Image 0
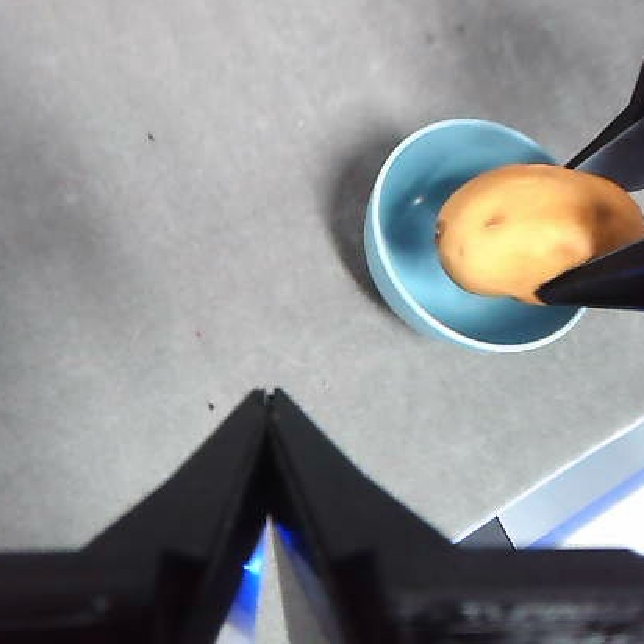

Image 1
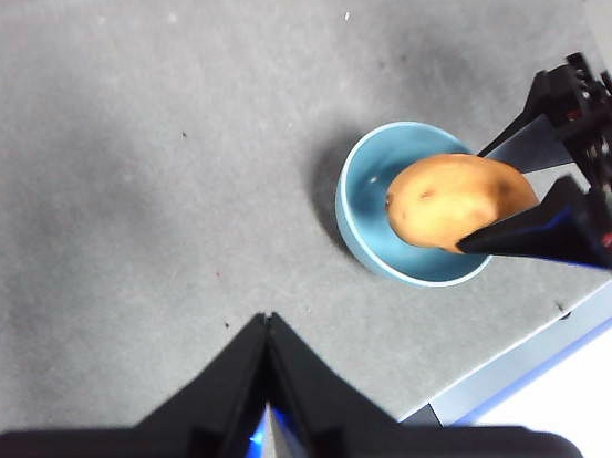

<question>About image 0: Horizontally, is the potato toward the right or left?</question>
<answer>right</answer>
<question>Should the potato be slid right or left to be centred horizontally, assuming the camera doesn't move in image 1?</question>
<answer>left</answer>
